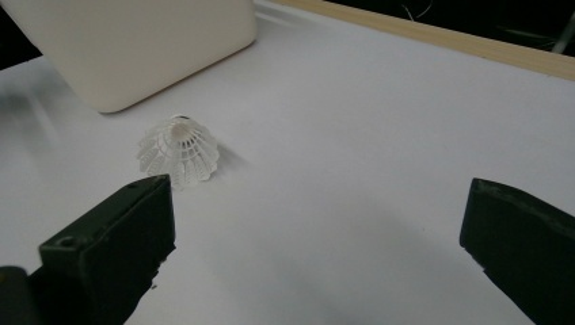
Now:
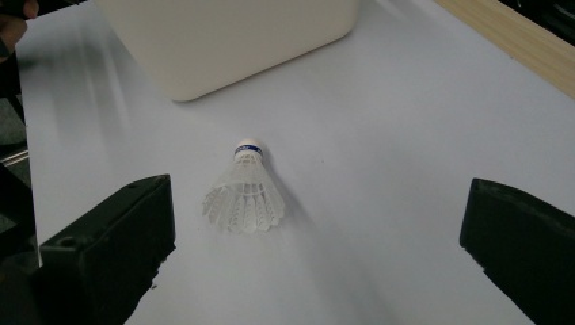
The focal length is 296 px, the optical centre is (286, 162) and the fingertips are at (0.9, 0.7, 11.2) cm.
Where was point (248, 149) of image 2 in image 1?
[178, 119]
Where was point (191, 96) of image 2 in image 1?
[119, 107]
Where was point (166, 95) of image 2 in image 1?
[93, 107]
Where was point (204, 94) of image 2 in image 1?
[131, 104]
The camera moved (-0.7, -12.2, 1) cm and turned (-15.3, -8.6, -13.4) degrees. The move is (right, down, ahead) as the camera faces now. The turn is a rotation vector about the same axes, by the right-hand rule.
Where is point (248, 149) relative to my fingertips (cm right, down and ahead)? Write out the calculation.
Same point in image 1: (178, 119)
Lens distortion: small
Without the rotation = (178, 119) rotated by (15.3, 8.6, 13.4) degrees = (242, 16)
Disparity in y = 16 - 149 = -133 px
Pixels from centre = 16 - 162 = -146 px
Depth = (focal length · move down - pixels from centre · move ahead) / disparity = (296 · (-12.2) - (-146) · 1) / (-133) = (-3611.2 - (-146)) / (-133) = -3465.2 / (-133) = 26.1 cm
Right of the camera = (x - centre x) · depth / focal length = (248 - 286) · 26.1 / 296 = -3.4 cm
Down from the camera = (y - centre y) · depth / focal length = (149 - 162) · 26.1 / 296 = -1.1 cm
From the fingertips = (right, down, depth) - fingertips = (-3.4, -1.1, 26.1) - (0.9, 0.7, 11.2) = (-4.3, -1.8, 14.9) cm
Is that point where the fingertips would close? no
